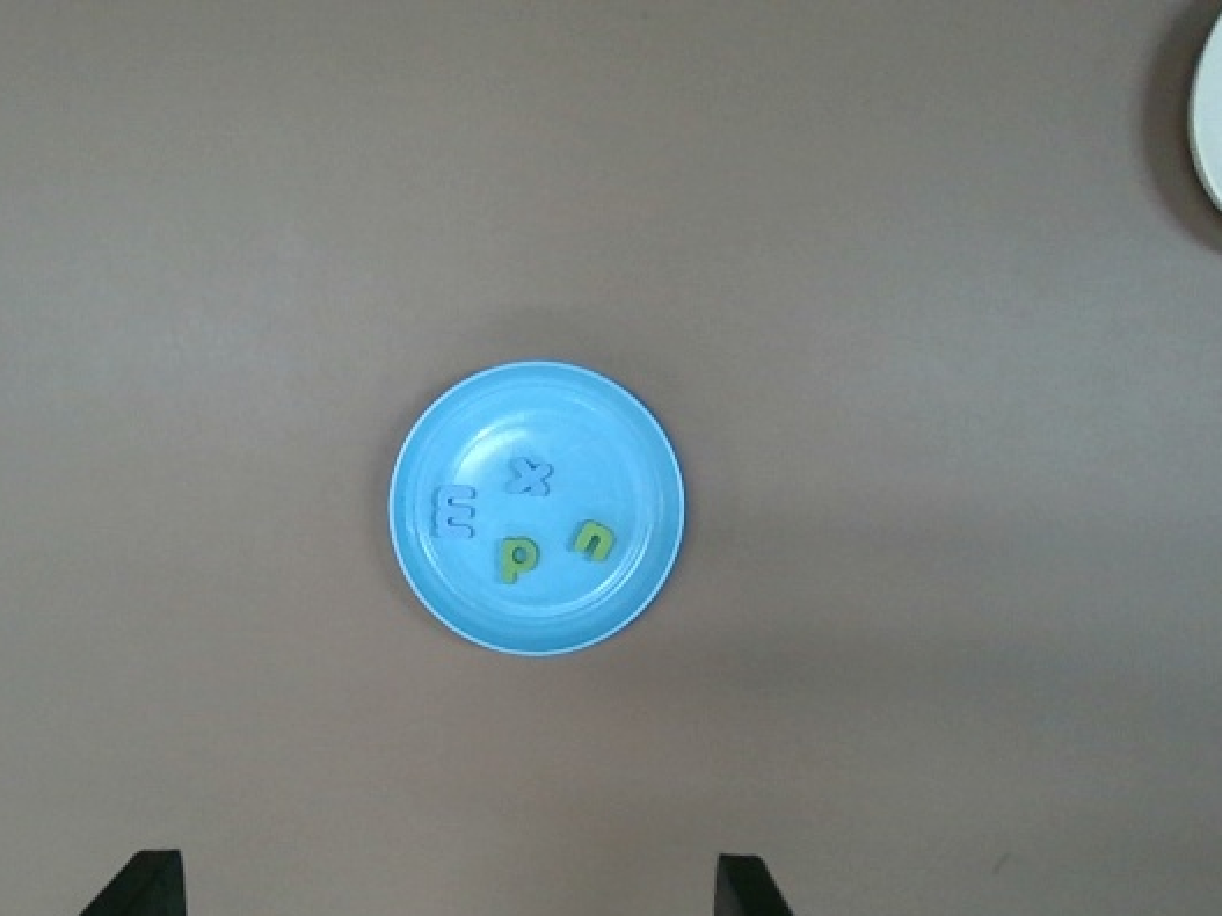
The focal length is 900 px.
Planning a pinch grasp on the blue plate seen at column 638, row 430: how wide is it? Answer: Roughly 20.1 centimeters
